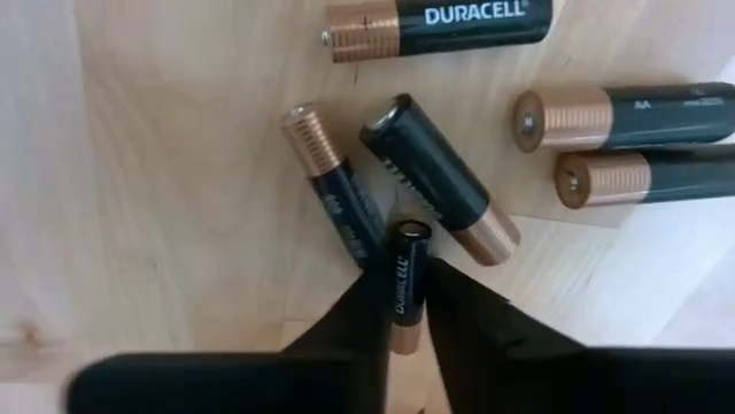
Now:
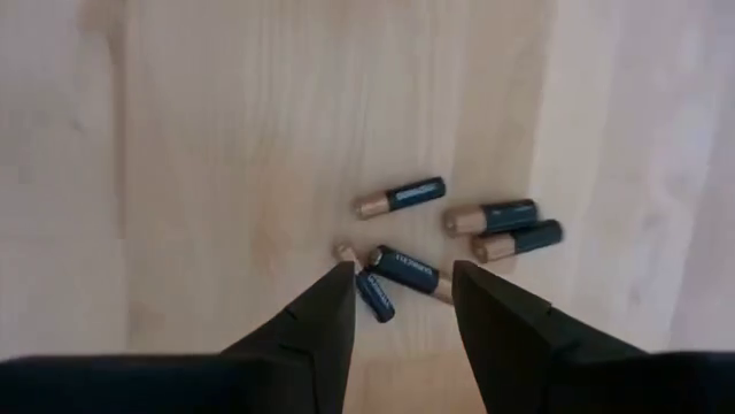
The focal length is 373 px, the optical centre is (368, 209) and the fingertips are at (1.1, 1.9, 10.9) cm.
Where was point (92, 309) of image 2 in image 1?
out of view
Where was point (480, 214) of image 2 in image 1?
[602, 107]
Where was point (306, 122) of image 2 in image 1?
out of view
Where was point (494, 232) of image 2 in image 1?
[617, 151]
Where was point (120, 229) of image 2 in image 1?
out of view
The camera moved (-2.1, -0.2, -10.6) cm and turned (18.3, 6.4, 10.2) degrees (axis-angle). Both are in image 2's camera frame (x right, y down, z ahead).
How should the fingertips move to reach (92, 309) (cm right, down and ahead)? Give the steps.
Match in image 1: out of view, so can't triangulate
Estimated depth ≈ 14.0 cm
Right of the camera = (x - centre x) × depth / focal length = (92 - 368) × 14.0 / 373 = -10.4 cm
Down from the camera = (y - centre y) × depth / focal length = (309 - 209) × 14.0 / 373 = 3.8 cm
From the fingertips = (right, down, depth) - fingertips = (-10.4, 3.8, 14.0) - (1.1, 1.9, 10.9) = (-11.5, 1.9, 3.1) cm
Is that point where the fingertips would close? no
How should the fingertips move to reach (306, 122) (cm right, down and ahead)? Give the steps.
Match in image 1: out of view, so can't triangulate
Estimated depth ≈ 15.3 cm
Right of the camera = (x - centre x) × depth / focal length = (306 - 368) × 15.3 / 373 = -2.5 cm
Down from the camera = (y - centre y) × depth / focal length = (122 - 209) × 15.3 / 373 = -3.6 cm
From the fingertips = (right, down, depth) - fingertips = (-2.5, -3.6, 15.3) - (1.1, 1.9, 10.9) = (-3.6, -5.5, 4.4) cm
Is that point where the fingertips would close? no
